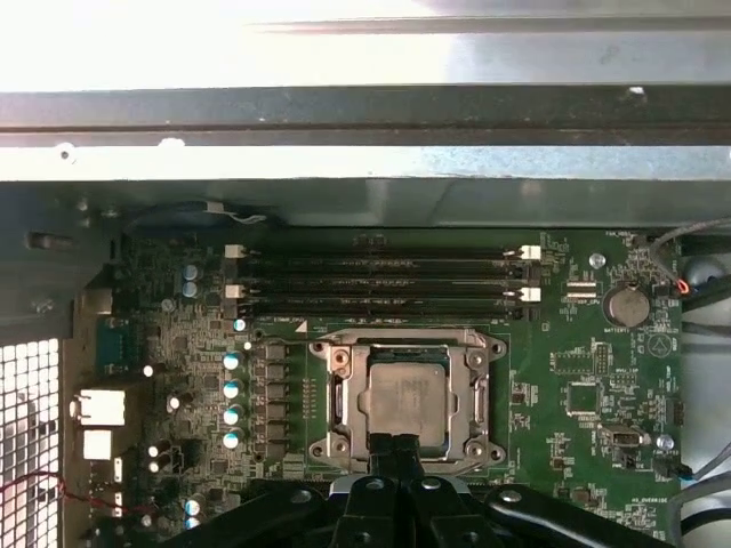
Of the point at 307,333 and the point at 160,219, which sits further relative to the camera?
the point at 307,333

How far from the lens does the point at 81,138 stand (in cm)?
9.4

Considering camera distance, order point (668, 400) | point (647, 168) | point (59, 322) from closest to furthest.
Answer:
point (647, 168) < point (59, 322) < point (668, 400)

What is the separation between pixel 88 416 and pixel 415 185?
19.0 centimetres

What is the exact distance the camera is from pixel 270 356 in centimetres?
23.5

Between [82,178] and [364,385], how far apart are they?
0.550 feet

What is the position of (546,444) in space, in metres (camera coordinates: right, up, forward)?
(0.096, -0.087, 0.236)

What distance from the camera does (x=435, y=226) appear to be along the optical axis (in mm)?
235

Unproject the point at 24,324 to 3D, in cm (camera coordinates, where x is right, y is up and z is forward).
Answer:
(-14.2, -1.9, 18.8)

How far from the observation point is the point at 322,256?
24.1 centimetres

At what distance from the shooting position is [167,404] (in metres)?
0.24

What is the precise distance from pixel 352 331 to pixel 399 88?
16.3 cm

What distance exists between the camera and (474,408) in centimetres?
23.2

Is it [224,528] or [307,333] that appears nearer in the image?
[224,528]

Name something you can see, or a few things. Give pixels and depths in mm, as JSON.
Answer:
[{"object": "cpu cover", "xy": [402, 356], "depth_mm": 236}]

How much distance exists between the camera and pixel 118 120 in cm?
9.3

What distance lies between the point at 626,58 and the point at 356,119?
0.759ft

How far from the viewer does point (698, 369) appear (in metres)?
0.25
